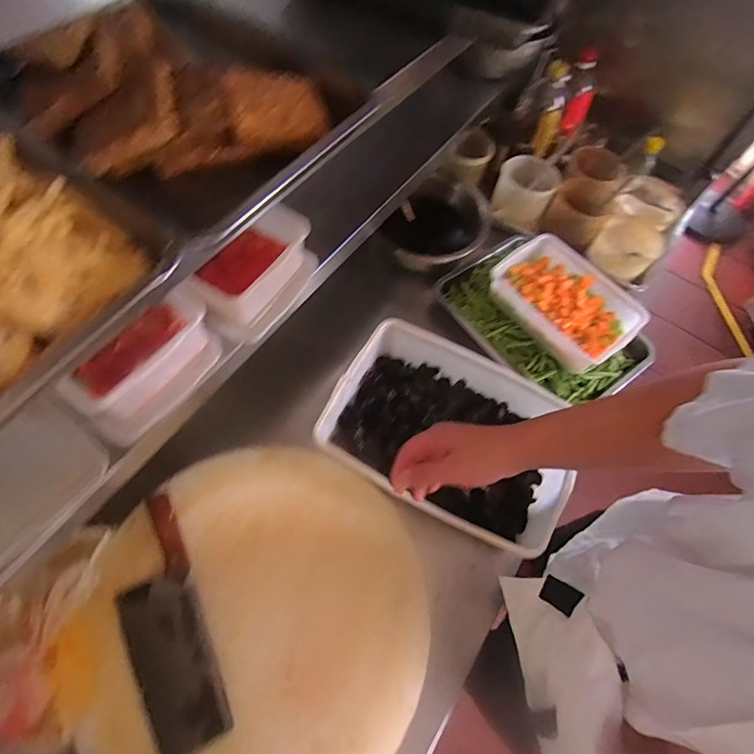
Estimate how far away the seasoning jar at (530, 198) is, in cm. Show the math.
Endpoints: (542, 158), (503, 225)
Physical span: about 17.8 cm
Apparent span = sqrt((542 - 503)^2 + (225 - 158)^2) = 78 px
Focal length: about 430 px
Distance = focal length * physical span / apparent span = 430 * 17.8 / 78 = 98.1 cm
